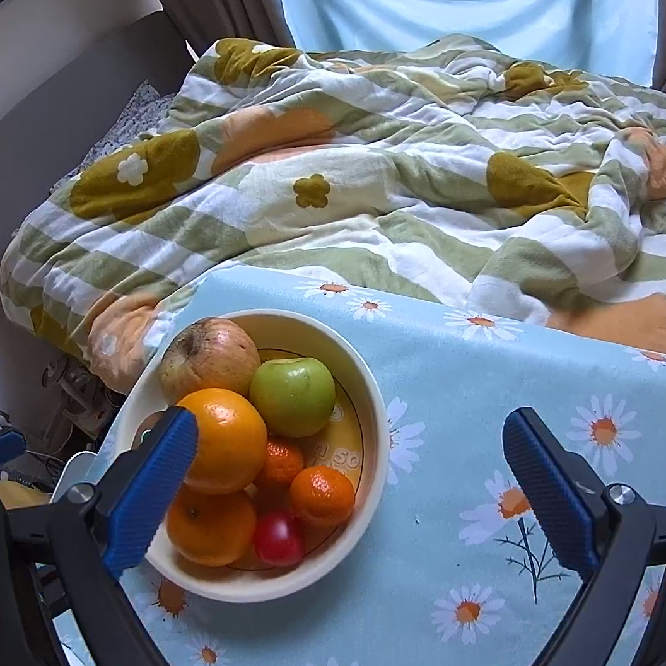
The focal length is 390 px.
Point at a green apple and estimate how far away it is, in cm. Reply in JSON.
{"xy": [291, 393], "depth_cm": 21.7}
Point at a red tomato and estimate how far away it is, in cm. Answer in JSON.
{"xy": [277, 538], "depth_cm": 18.8}
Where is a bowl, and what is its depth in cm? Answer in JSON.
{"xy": [351, 442], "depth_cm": 23.6}
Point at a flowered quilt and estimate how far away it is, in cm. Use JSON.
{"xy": [453, 171], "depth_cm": 59.0}
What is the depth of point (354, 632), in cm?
16.9
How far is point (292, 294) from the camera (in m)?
0.332
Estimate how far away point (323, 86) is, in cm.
69.6
